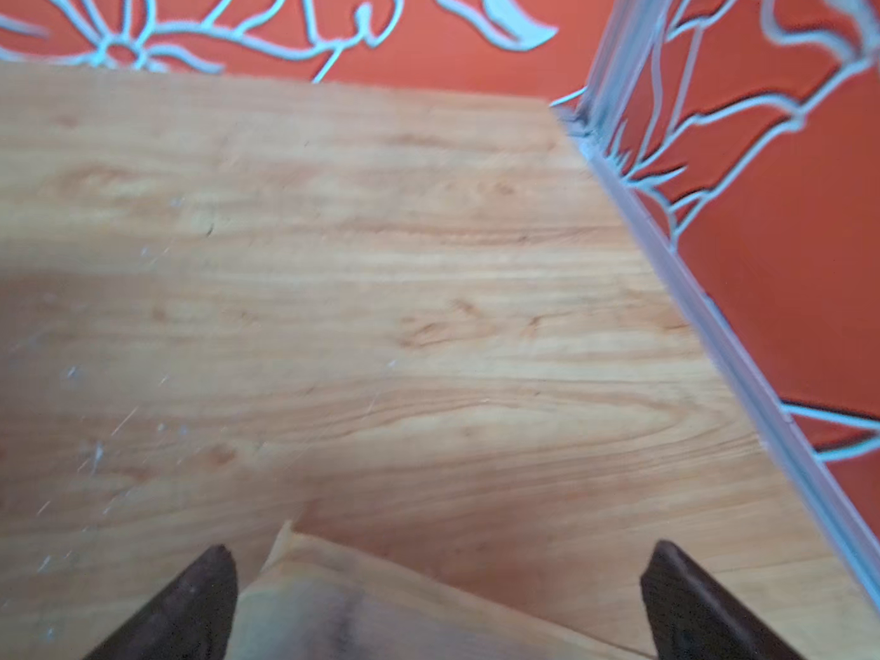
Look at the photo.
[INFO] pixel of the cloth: (374, 639)
